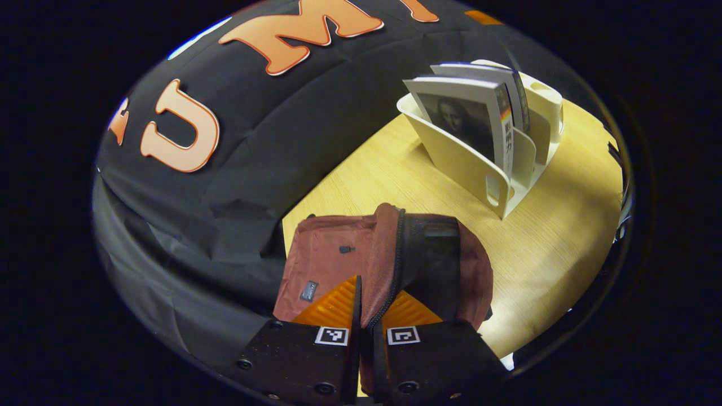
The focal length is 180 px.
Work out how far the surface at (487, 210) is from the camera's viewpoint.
11.1 inches

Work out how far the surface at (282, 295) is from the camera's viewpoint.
12.5 inches

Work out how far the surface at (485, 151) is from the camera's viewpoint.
8.1 inches

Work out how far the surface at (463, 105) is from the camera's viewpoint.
6.5 inches

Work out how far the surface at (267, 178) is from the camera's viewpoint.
20.6 inches

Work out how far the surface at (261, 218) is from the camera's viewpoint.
25.2 inches

